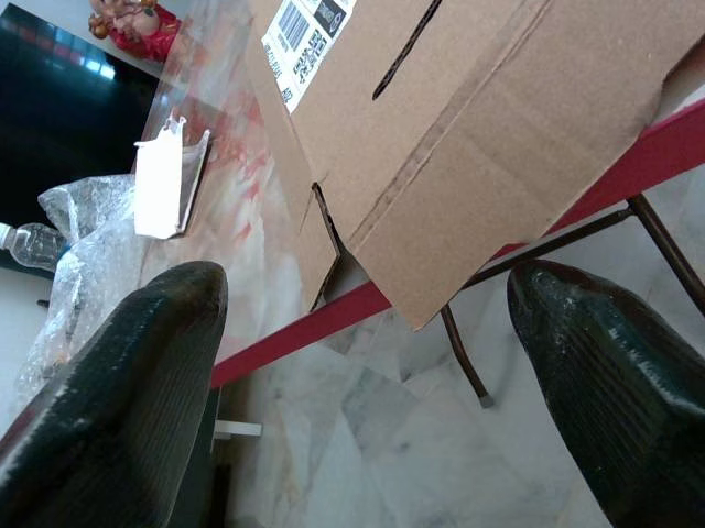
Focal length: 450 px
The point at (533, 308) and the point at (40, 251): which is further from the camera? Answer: the point at (40, 251)
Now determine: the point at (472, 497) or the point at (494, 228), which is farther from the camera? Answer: the point at (472, 497)
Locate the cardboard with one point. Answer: (463, 122)
